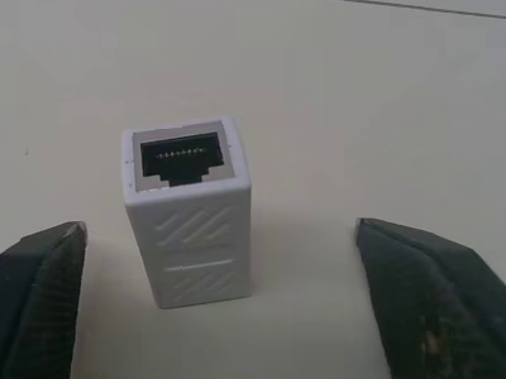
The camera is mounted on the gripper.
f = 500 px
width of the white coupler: 20 mm.
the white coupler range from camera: 80 mm.
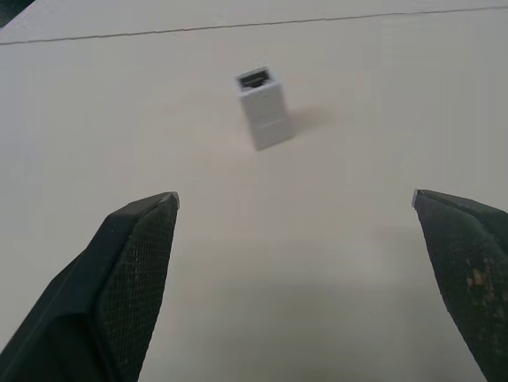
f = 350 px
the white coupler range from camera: 151 mm.
